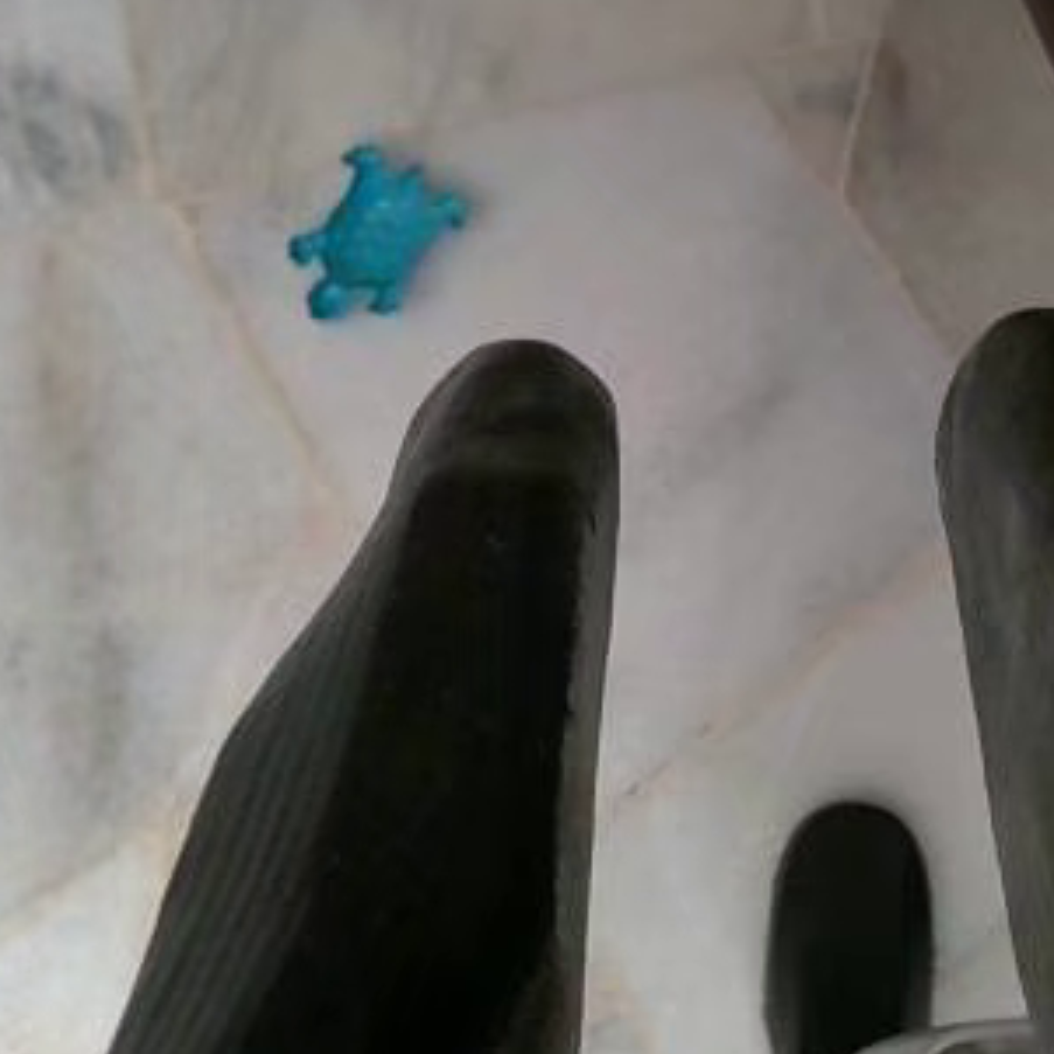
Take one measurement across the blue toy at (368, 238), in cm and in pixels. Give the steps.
Actual size ≈ 9.4 cm
Edges: (312, 317), (420, 166)
Size in the image = √((420 - 312)² + (317 - 166)²) = 186 px
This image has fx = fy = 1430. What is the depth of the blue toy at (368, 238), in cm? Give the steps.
Distance = focal length × actual size / size in the image = 1430 × 9.4 / 186 = 72.3 cm
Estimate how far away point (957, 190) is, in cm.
72.2
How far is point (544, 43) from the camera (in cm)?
76.1
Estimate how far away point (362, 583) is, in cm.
8.2
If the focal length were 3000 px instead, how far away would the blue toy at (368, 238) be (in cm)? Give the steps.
Distance = focal length × actual size / size in the image = 3000 × 9.4 / 186 = 151.6 cm
